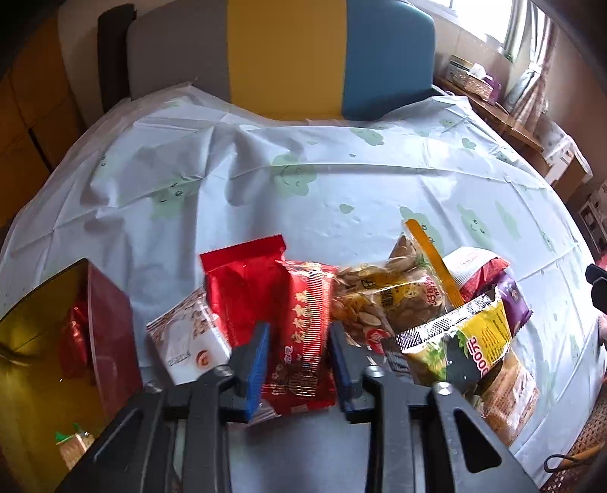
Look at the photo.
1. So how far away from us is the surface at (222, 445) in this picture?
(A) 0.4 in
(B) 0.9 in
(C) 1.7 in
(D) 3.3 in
C
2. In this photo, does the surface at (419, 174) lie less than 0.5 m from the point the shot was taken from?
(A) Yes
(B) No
A
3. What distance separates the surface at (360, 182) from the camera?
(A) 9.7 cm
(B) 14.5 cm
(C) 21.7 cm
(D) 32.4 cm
C
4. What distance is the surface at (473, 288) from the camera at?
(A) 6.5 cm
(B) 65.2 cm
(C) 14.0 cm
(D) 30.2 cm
C
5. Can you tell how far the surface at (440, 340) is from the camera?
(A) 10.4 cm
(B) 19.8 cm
A
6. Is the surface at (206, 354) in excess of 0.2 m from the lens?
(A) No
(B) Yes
A
